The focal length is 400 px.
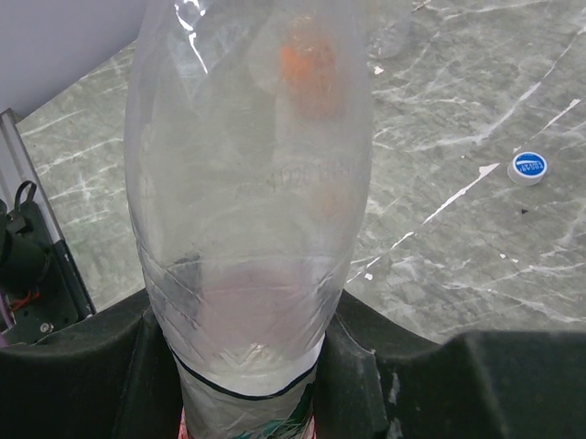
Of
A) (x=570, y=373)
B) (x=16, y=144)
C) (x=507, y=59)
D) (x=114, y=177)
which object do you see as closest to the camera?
(x=570, y=373)

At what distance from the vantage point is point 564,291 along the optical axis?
35.7 centimetres

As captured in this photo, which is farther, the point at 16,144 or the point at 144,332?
the point at 16,144

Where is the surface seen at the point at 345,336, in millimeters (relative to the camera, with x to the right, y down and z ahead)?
(10, 23, 80)

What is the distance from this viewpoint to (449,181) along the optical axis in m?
0.417

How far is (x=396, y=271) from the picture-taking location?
1.276 feet

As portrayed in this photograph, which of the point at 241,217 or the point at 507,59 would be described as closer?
the point at 241,217

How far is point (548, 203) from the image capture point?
0.390 meters

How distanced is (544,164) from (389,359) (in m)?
0.415

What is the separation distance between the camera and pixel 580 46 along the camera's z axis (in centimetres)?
45.4

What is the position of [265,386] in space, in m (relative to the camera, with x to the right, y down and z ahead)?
(-0.006, 0.036, 0.086)

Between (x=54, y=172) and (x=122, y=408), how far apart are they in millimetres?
552

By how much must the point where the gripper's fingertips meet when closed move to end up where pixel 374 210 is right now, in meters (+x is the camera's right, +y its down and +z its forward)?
(0.099, -0.027, 0.270)

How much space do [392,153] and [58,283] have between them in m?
0.407

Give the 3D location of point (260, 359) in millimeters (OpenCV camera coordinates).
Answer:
(-7, 30, 85)

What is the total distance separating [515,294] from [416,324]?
90 mm

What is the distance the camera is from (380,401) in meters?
0.054

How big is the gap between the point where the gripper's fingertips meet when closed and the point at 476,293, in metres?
0.288

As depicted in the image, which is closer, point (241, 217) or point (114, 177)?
point (241, 217)

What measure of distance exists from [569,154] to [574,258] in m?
0.109

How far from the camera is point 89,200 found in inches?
19.42

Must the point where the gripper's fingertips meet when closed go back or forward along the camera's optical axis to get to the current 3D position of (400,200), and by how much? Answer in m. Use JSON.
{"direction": "forward", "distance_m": 0.269}

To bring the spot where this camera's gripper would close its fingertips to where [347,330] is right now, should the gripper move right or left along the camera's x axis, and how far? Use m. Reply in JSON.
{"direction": "right", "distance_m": 0.027}

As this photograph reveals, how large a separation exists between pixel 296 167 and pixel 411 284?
1.067 ft

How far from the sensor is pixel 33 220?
19.09 inches

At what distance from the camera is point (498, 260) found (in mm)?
376

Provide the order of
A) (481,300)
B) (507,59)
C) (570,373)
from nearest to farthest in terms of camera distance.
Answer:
(570,373)
(481,300)
(507,59)
